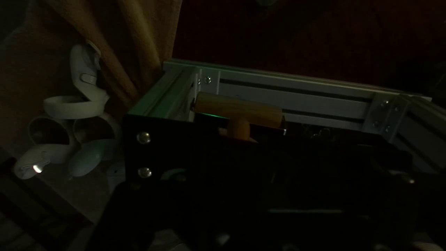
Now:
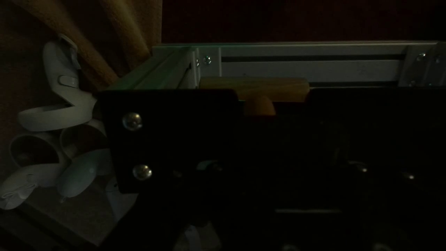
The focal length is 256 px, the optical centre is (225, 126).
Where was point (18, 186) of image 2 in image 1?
[34, 161]
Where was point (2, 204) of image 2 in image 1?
[20, 174]
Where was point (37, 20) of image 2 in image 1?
[70, 24]
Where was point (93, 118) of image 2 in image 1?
[104, 111]
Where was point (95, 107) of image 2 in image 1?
[107, 103]
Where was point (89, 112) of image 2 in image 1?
[101, 107]
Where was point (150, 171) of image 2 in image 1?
[150, 172]
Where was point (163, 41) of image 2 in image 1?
[173, 56]
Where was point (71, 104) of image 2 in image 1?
[88, 99]
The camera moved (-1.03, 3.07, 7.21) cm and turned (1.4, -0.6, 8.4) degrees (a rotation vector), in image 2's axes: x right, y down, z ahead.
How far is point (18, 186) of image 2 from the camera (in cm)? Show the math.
Match in image 1: (34, 161)
Lens distortion: small
Without the rotation = (34, 161) rotated by (-1.4, 0.6, -8.4) degrees = (45, 194)
Disparity in x = 45 - 18 = 27 px
Pixels from centre = 45 - 225 = -180 px
Depth = (focal length * move right - pixels from centre * move ahead) / disparity = (256 * (-1.03) - (-180) * 7.21) / 27 = (-263.68 - (-1297.8)) / 27 = 1034.12 / 27 = 38.3 cm
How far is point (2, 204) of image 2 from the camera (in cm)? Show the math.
Match in image 1: (20, 174)
Lens distortion: small
Without the rotation = (20, 174) rotated by (-1.4, 0.6, -8.4) degrees = (33, 209)
Disparity in x = 33 - 2 = 31 px
Pixels from centre = 33 - 225 = -192 px
Depth = (focal length * move right - pixels from centre * move ahead) / disparity = (256 * (-1.03) - (-192) * 7.21) / 31 = (-263.68 - (-1384.32)) / 31 = 1120.64 / 31 = 36.1 cm
